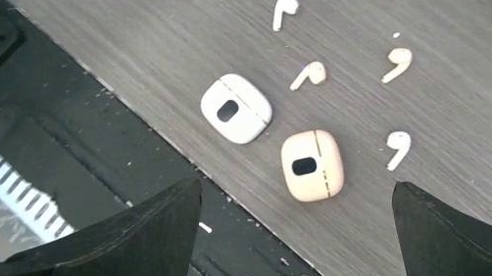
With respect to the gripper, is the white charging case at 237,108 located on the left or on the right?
The answer is left.
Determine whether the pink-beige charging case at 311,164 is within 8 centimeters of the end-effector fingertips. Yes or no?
no
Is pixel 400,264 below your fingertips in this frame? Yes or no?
Yes.
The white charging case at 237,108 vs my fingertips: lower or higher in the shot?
The white charging case at 237,108 is higher in the shot.
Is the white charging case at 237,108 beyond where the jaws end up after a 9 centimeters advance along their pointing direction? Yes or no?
yes
